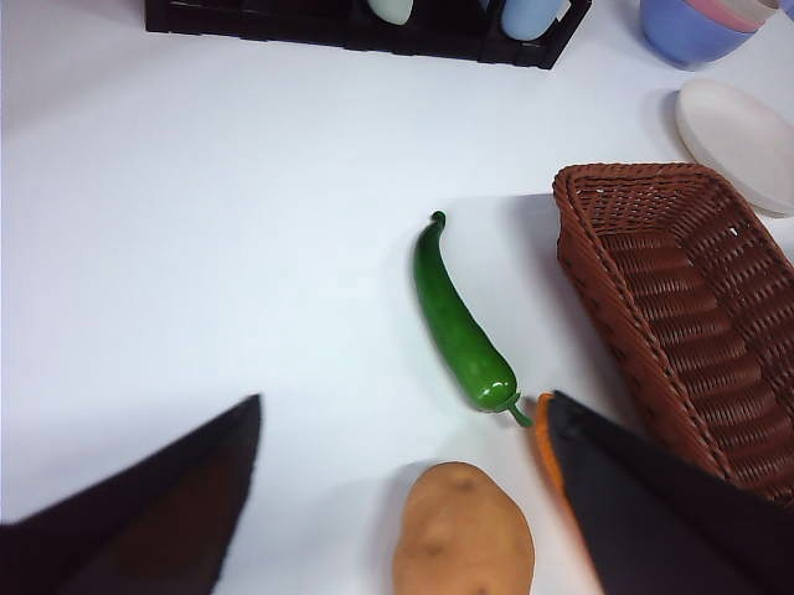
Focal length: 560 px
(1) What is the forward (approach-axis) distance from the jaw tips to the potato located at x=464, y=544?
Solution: The potato located at x=464, y=544 is 77 millimeters ahead.
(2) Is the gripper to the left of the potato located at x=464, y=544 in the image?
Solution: yep
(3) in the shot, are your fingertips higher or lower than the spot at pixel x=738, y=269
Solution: In the shot, the fingertips appear lower than the spot at pixel x=738, y=269.
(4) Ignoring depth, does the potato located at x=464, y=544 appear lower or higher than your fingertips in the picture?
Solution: In the picture, the potato located at x=464, y=544 appears lower than the fingertips.
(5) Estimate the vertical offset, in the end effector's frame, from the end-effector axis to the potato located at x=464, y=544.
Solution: The gripper should go 114 millimeters down.
